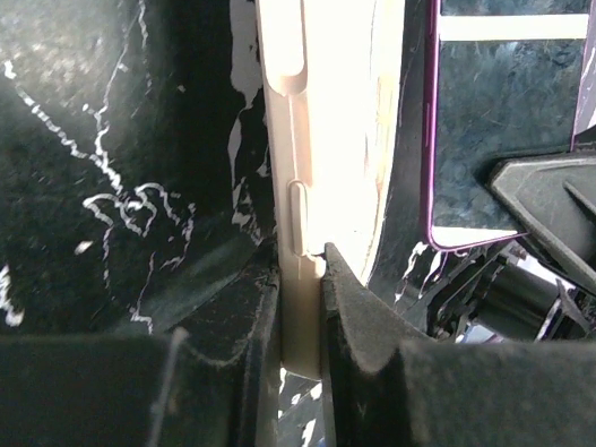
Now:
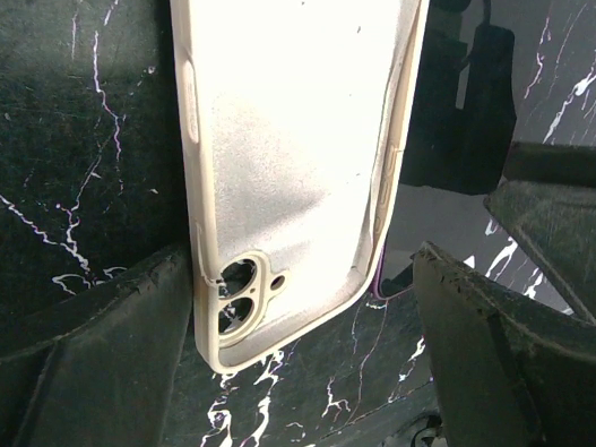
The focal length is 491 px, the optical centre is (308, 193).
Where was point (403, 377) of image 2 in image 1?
[397, 297]
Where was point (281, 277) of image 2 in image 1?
moved
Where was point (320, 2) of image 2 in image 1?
out of view
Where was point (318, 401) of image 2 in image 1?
hidden
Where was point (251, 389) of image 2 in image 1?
hidden
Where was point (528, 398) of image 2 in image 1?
on the gripper
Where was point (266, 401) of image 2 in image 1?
hidden
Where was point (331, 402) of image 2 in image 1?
hidden
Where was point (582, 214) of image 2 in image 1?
moved
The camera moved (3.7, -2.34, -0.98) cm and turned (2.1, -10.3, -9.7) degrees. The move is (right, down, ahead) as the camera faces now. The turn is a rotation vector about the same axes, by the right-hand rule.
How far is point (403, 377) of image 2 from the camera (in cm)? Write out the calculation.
Same point in image 1: (397, 297)
Lens distortion: small
Without the rotation = (397, 297) rotated by (-2.1, 10.3, 9.7) degrees = (471, 343)
Parallax in x = 471 − 403 = 68 px
Pixels from centre = 471 − 308 = 163 px
Depth = (focal length × move right − pixels from centre × move ahead) / parallax = (491 × 3.7 − 163 × (-0.98)) / 68 = (1816.7 − (-159.74)) / 68 = 1976.44 / 68 = 29.1 cm
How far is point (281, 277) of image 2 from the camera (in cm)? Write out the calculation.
Same point in image 1: it moved, so can't triangulate
Depth by eye ≈ 16.7 cm
